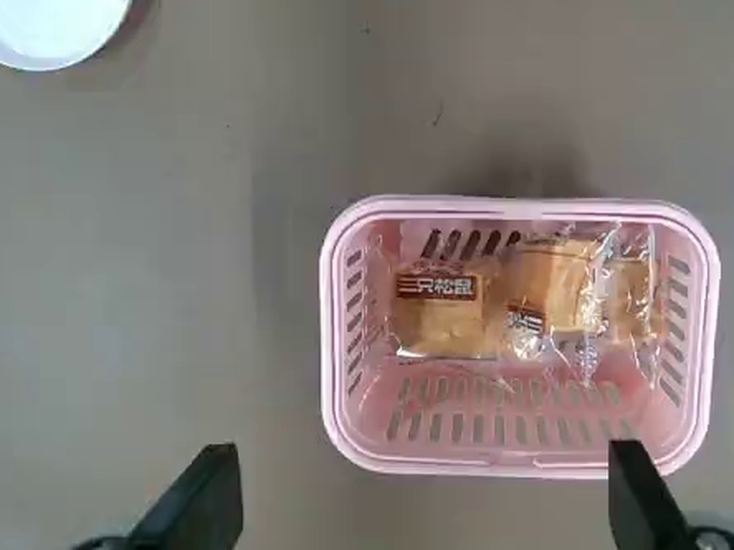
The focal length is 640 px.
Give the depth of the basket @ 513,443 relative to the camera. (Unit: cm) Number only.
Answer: 49.0
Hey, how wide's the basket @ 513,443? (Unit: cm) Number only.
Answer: 27.7
